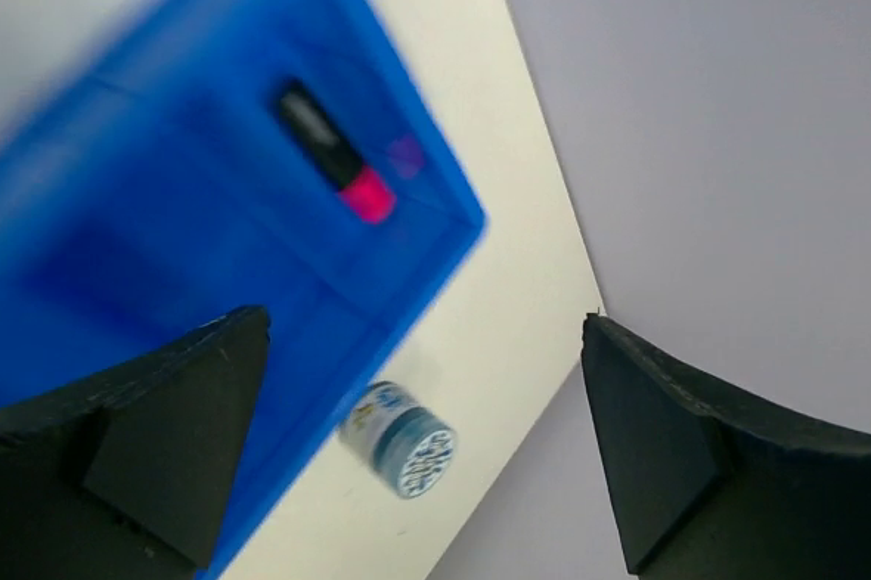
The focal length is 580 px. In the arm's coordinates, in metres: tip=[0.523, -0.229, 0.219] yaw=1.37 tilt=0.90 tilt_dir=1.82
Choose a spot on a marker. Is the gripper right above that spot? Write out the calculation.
Marker: pixel (334, 158)
Going straight down, the gripper lands at: (110, 146)
Error right in the picture ≈ 0.107 m
Error up in the picture ≈ -0.030 m
Picture right, in the arm's axes = (cos(yaw), sin(yaw)) = (cos(1.37), sin(1.37)) = (0.199, 0.980)
Picture up, in the arm's axes = (-sin(yaw), cos(yaw)) = (-0.980, 0.199)
Move = error right · picture right + error up · picture up = 0.107 · (0.199, 0.980) + (-0.030) · (-0.980, 0.199) = (0.051, 0.099) m
New position = tip + move = (0.523, -0.229) + (0.051, 0.099) = (0.574, -0.130) m
Length of the move = √(0.051² + 0.099²) = 0.111 m
Lined up (within 0.02 m)? 0.111 ≥ 0.02, so no
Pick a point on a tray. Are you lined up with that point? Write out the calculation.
Tray: pixel (120, 241)
Going straight down, the gripper lands at: (110, 146)
Error right in the picture ≈ -0.008 m
Error up in the picture ≈ -0.046 m
Picture right, in the arm's axes = (cos(yaw), sin(yaw)) = (cos(1.37), sin(1.37)) = (0.199, 0.980)
Picture up, in the arm's axes = (-sin(yaw), cos(yaw)) = (-0.980, 0.199)
Move = error right · picture right + error up · picture up = -0.008 · (0.199, 0.980) + (-0.046) · (-0.980, 0.199) = (0.043, -0.017) m
New position = tip + move = (0.523, -0.229) + (0.043, -0.017) = (0.566, -0.246) m
Length of the move = √(0.043² + (-0.017)²) = 0.046 m
Lined up (within 0.02 m)? 0.046 ≥ 0.02, so no
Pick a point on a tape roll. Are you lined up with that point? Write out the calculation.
Tape roll: pixel (400, 439)
Going straight down, the gripper lands at: (110, 146)
Error right in the picture ≈ 0.117 m
Error up in the picture ≈ -0.242 m
Picture right, in the arm's axes = (cos(yaw), sin(yaw)) = (cos(1.37), sin(1.37)) = (0.199, 0.980)
Picture up, in the arm's axes = (-sin(yaw), cos(yaw)) = (-0.980, 0.199)
Move = error right · picture right + error up · picture up = 0.117 · (0.199, 0.980) + (-0.242) · (-0.980, 0.199) = (0.260, 0.067) m
New position = tip + move = (0.523, -0.229) + (0.260, 0.067) = (0.783, -0.162) m
Length of the move = √(0.260² + 0.067²) = 0.268 m
Lined up (within 0.02 m)? 0.268 ≥ 0.02, so no
